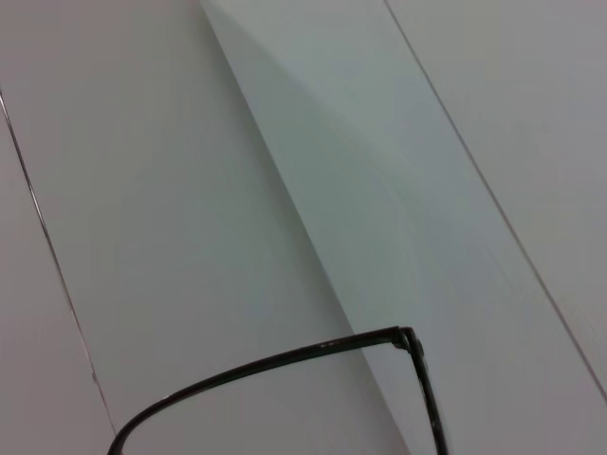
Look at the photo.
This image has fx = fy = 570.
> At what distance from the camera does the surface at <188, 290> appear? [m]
The depth is 0.653 m.
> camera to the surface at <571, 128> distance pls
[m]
Somewhere near 0.457 m.
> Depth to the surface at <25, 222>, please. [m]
Maybe 0.681 m.
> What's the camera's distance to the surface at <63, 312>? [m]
Roughly 0.665 m from the viewpoint.
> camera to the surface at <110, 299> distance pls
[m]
Roughly 0.659 m.
